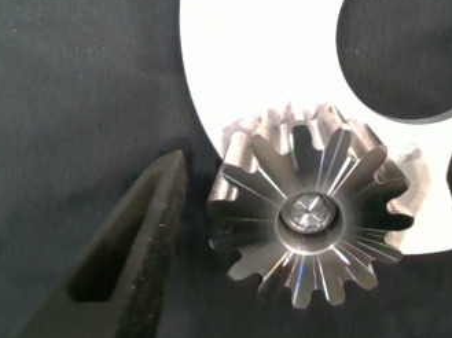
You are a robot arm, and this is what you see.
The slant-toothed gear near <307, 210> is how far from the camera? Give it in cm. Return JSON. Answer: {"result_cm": 11.2}
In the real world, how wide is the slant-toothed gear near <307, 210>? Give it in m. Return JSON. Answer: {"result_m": 0.043}
